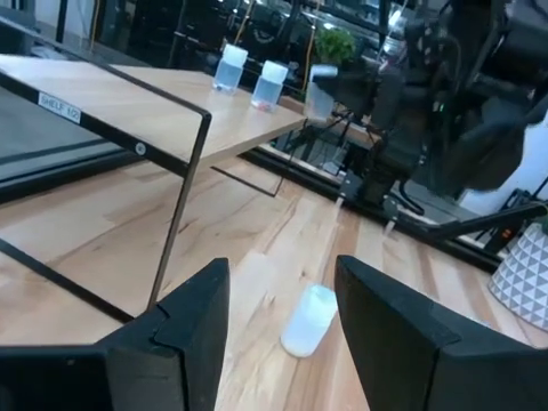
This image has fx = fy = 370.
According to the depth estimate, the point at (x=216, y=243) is 45 cm from the camera.
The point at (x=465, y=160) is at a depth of 36 cm.
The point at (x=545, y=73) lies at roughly 37 cm from the camera.
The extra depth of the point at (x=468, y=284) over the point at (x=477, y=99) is 25 cm.
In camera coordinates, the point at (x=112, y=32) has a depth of 386 cm.
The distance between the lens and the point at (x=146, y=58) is 384 cm.
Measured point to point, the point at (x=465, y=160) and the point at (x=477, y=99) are 7 cm apart.
